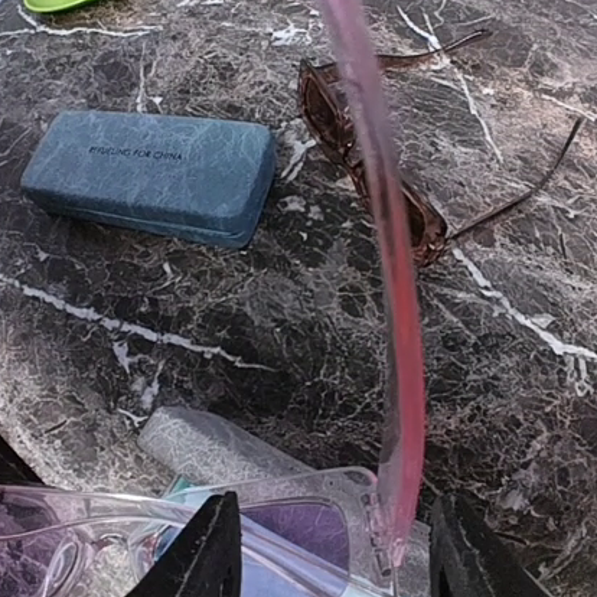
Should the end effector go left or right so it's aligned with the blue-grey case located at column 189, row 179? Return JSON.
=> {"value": "left"}
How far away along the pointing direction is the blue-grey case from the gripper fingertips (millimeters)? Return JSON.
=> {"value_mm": 192}
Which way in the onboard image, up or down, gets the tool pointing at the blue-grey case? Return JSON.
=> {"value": "up"}
